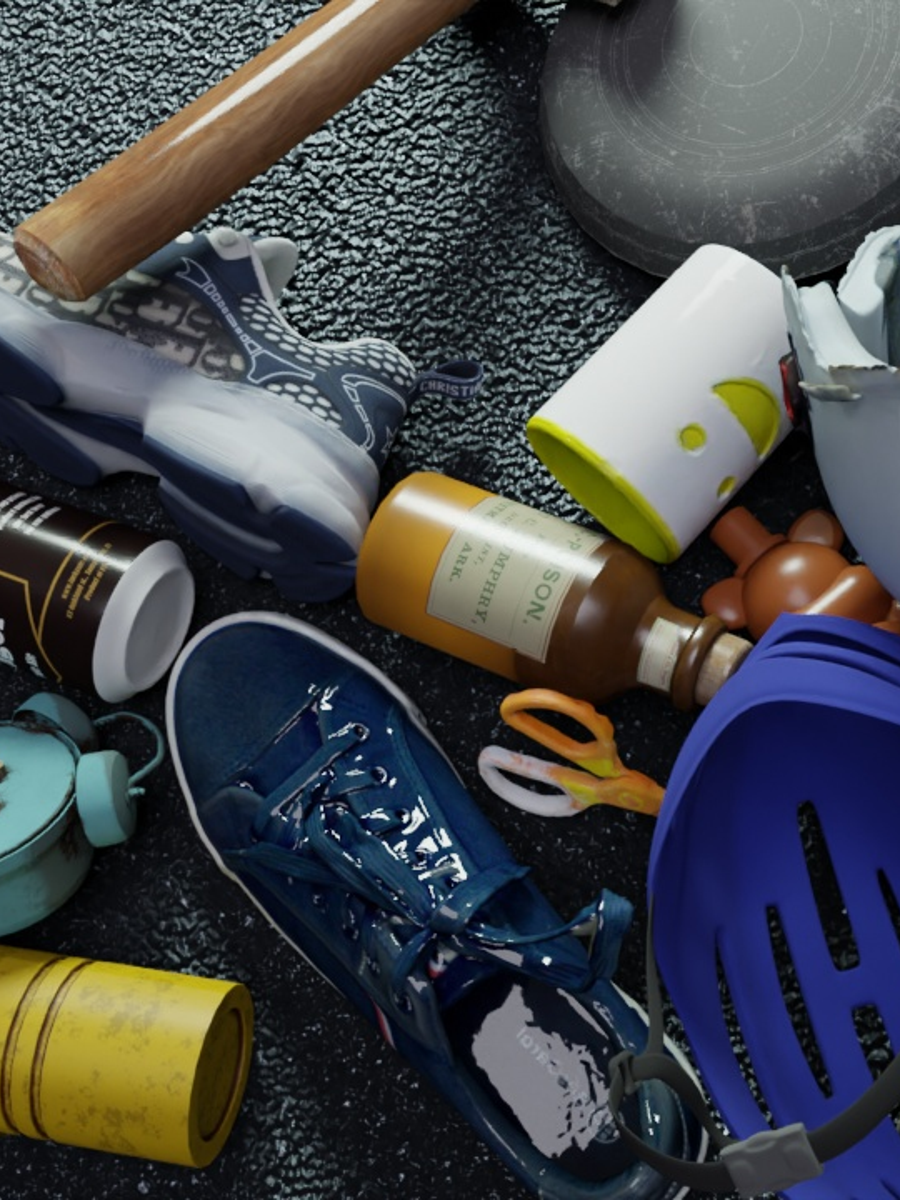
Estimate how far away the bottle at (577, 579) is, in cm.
60.9
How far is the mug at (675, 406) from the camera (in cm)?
62.8
